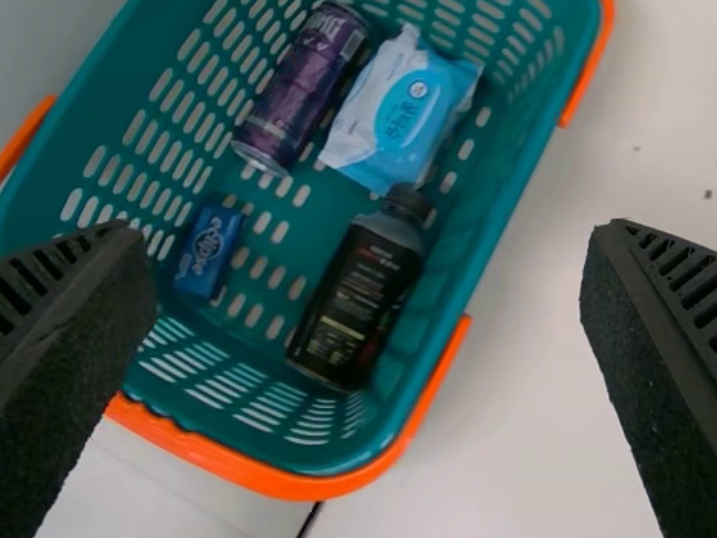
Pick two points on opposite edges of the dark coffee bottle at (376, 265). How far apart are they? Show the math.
True size ~ 16.1 cm
Edge pixels: (319, 379), (414, 190)
Size in the image = sqrt((414 - 319)**2 + (379 - 190)**2) = 212 px
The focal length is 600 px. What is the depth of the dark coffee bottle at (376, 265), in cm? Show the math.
Depth = focal length * true size / size in the image = 600 * 16.1 / 212 = 45.6 cm
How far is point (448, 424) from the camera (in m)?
0.361
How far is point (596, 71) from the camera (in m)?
0.421
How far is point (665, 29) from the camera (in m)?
0.431
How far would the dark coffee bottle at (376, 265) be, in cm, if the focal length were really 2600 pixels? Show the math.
Depth = focal length * true size / size in the image = 2600 * 16.1 / 212 = 197.5 cm
